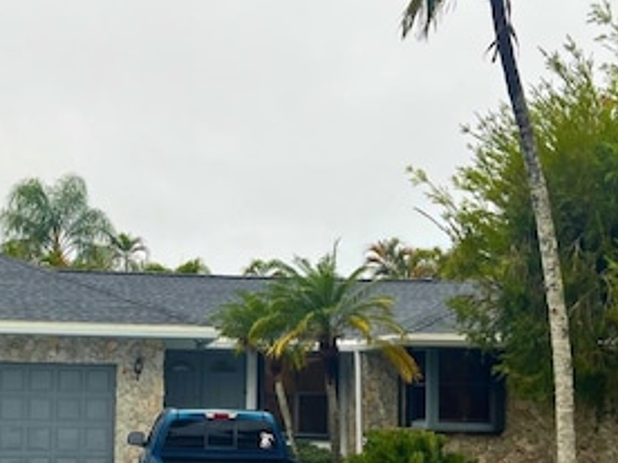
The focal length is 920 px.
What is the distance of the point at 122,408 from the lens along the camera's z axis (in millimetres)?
16564

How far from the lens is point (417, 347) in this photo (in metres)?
18.4

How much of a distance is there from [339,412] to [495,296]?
20.8 ft

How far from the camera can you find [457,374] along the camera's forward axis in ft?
61.0

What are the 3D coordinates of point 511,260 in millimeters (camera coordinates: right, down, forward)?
(2598, 395, 12583)

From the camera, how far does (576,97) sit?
1261 cm

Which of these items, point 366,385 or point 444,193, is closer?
point 444,193

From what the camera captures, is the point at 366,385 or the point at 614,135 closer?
the point at 614,135

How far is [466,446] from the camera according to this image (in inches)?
715

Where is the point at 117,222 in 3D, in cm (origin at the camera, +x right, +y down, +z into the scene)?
(-941, -46, 4459)

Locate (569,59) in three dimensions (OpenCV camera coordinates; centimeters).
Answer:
(332, -222, 1275)

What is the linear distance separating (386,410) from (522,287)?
6735 millimetres

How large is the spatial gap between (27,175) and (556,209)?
2941cm

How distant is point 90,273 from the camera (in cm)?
2458

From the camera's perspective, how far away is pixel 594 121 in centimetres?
1242

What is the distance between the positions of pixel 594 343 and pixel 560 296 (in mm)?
3556

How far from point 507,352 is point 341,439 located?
22.4 ft

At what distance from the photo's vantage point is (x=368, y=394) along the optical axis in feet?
60.9

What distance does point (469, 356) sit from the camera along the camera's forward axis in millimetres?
18607

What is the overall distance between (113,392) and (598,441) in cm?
943
